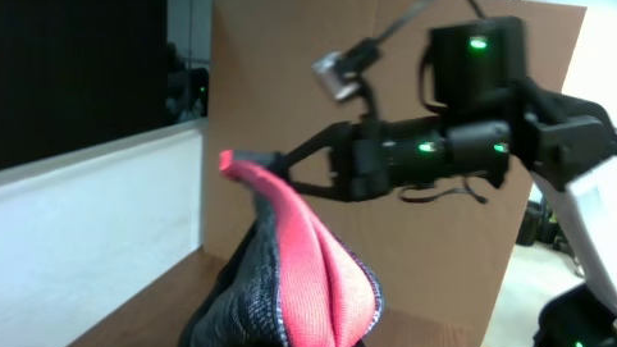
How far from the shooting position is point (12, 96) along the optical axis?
1059 millimetres

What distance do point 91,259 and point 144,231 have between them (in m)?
0.161

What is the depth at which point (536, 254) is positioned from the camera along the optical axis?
3408mm

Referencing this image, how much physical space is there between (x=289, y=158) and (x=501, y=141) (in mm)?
176

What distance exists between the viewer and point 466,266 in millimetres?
1007

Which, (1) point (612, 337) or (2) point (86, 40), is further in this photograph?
(2) point (86, 40)

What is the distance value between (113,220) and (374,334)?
0.658 meters

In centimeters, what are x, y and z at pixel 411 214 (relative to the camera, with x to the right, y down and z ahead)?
(25.1, 10.0, 100.7)

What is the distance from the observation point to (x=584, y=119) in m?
0.324

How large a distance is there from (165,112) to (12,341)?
0.609m

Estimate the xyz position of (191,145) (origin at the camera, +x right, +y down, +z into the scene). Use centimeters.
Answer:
(-31.8, -7.6, 113.8)

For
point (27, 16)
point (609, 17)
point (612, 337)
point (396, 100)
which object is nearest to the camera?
point (612, 337)

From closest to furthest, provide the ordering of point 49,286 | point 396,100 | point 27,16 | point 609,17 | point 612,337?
point 612,337
point 49,286
point 396,100
point 27,16
point 609,17

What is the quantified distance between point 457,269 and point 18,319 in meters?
0.926

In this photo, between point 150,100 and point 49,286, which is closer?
point 49,286

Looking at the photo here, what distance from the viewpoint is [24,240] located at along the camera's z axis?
70.8cm

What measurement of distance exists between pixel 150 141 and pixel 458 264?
800mm

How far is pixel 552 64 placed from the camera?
82.4 cm

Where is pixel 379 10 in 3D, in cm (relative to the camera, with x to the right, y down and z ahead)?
(15.4, -35.2, 90.8)

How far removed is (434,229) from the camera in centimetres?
100.2

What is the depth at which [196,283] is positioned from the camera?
3.611 ft

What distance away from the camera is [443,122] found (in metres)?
0.348

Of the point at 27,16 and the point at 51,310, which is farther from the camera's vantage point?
the point at 27,16
